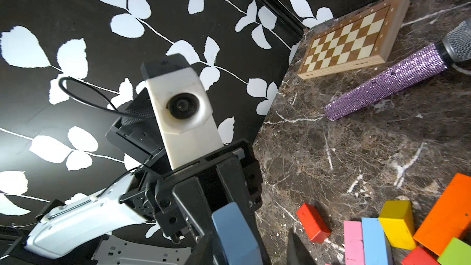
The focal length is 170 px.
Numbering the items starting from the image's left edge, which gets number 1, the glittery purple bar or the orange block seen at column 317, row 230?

the orange block

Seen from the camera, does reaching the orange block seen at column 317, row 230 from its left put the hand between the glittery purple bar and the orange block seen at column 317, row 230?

no

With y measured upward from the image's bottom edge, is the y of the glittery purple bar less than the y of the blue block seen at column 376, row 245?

no

